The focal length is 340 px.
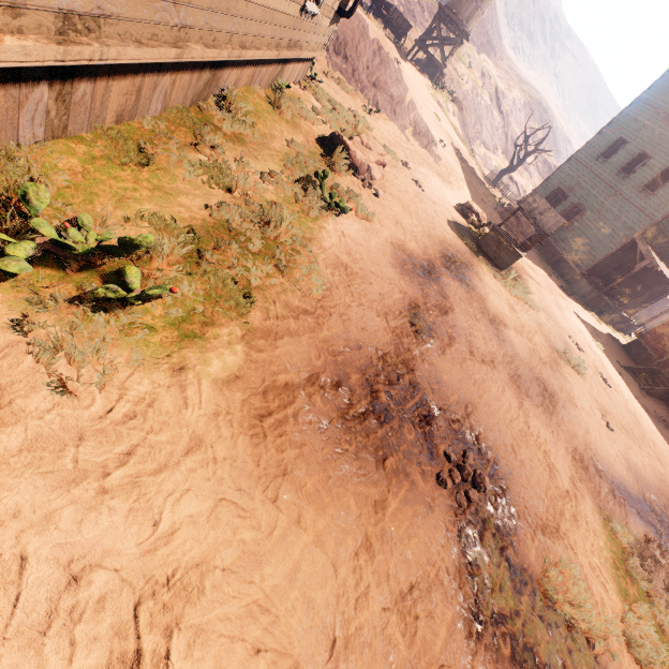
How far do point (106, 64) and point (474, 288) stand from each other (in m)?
8.28

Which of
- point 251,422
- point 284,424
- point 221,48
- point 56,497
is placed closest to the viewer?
point 56,497

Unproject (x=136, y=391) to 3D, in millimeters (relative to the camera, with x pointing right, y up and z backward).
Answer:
(-1414, -411, -2466)

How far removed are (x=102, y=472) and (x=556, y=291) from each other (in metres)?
19.7

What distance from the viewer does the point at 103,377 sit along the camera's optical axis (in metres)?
2.36

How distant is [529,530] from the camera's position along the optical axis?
13.9ft

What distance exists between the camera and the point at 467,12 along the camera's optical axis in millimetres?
23597

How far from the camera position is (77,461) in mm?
2032

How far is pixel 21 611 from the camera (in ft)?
5.25

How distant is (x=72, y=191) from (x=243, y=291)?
1.76 metres

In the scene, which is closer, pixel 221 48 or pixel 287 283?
pixel 287 283

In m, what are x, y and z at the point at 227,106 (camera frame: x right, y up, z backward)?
(-1.89, 4.04, -6.10)

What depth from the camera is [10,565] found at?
1670 millimetres

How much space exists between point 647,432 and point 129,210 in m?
14.4

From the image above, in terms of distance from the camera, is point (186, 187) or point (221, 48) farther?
point (221, 48)

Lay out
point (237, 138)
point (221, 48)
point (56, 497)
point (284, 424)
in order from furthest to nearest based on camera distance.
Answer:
point (237, 138) → point (221, 48) → point (284, 424) → point (56, 497)

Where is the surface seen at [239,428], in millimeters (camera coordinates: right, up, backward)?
(-765, -759, -2777)

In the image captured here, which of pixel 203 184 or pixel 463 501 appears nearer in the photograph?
pixel 463 501

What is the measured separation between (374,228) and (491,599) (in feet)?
20.5

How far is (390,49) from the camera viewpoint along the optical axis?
651 inches

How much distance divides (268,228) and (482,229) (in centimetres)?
1188

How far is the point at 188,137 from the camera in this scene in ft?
16.3

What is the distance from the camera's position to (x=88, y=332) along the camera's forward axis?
2.46 metres
